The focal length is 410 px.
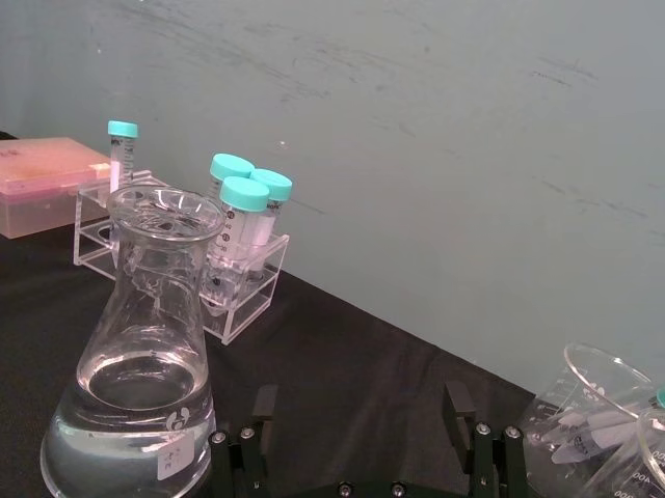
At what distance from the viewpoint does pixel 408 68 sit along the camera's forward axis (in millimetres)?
598

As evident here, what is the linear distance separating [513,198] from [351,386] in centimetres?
41.8

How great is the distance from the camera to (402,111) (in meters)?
0.62

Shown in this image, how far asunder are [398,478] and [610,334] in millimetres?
512

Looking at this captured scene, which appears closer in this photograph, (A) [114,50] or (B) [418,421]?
(B) [418,421]

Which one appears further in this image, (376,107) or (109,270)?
(376,107)

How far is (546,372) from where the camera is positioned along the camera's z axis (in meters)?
0.68

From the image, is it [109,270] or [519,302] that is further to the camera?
[519,302]

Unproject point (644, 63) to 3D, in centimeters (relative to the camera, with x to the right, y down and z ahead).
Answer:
(39.0, -23.3, 50.7)

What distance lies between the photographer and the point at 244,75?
686 millimetres

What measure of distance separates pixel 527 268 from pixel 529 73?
0.934 ft

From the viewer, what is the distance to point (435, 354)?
1.311 feet

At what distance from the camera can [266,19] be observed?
2.110ft

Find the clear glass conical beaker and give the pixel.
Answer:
[140,354]

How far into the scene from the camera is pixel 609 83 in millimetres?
525

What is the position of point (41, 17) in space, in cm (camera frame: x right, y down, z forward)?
(-56.7, -45.5, 79.2)

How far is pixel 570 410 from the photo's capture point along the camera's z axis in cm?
29.1

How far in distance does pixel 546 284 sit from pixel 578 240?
0.08 m
